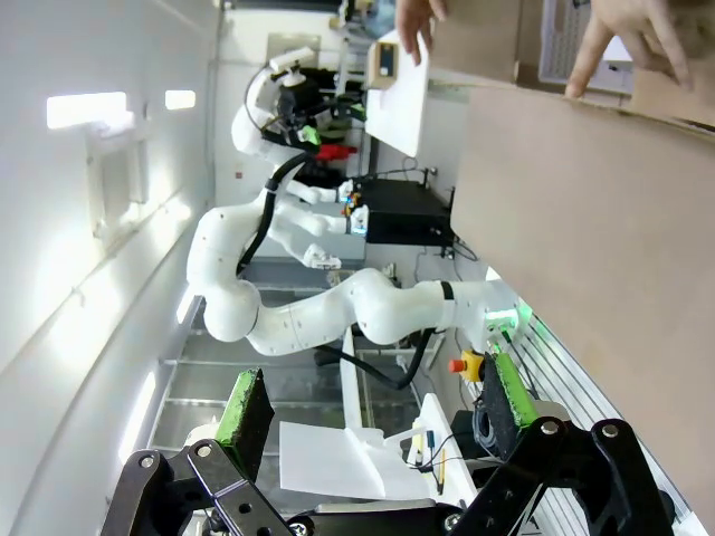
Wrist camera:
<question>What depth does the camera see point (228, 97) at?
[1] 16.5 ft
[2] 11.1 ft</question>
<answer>[1] 16.5 ft</answer>
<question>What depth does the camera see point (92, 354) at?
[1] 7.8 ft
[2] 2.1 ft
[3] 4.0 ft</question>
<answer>[1] 7.8 ft</answer>
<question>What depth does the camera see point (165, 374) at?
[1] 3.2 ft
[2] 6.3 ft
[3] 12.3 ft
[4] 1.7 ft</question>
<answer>[3] 12.3 ft</answer>
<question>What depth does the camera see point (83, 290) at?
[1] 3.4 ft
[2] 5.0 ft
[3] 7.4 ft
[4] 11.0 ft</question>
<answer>[3] 7.4 ft</answer>
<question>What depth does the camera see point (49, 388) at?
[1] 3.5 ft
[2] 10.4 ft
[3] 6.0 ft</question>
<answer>[3] 6.0 ft</answer>
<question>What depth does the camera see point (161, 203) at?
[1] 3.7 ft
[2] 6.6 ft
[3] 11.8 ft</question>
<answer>[3] 11.8 ft</answer>
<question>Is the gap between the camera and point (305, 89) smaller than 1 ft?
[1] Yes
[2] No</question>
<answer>[2] No</answer>
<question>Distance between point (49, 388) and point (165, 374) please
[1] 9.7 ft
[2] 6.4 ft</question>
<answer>[2] 6.4 ft</answer>
